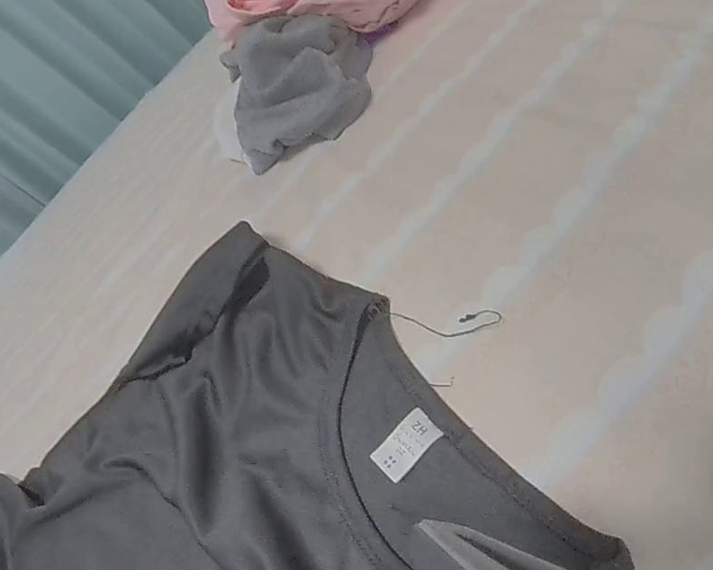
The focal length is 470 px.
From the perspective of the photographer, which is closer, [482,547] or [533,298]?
[482,547]

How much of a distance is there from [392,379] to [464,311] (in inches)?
1.98

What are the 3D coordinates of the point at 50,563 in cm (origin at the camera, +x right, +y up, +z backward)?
(-21.8, -21.9, -26.7)

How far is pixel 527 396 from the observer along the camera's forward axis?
8.17 inches

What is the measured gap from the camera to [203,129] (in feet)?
2.070

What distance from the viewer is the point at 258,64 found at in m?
0.411

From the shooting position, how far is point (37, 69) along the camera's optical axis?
117.3 centimetres

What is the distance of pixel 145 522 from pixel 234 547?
0.298ft

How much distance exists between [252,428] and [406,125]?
25.1cm

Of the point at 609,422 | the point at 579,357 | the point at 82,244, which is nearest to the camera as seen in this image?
the point at 609,422

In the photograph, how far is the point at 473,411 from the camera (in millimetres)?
216

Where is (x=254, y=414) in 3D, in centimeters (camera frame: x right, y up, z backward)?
(-5.9, -7.8, -27.3)

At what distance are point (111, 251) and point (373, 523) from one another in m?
0.525

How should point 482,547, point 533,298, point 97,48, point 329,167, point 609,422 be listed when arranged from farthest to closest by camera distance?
point 97,48 → point 329,167 → point 533,298 → point 609,422 → point 482,547

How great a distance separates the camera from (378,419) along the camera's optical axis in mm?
235

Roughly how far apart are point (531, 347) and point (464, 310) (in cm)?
4.1

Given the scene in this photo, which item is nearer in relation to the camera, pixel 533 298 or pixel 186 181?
pixel 533 298

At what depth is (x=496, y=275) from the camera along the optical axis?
0.250m

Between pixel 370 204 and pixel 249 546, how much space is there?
0.758 feet

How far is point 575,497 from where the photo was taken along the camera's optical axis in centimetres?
17.4

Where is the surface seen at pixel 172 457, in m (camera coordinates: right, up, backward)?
(-0.114, -0.113, -0.273)

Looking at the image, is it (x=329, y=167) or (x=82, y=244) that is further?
(x=82, y=244)

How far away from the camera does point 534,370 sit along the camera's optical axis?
21.3 cm
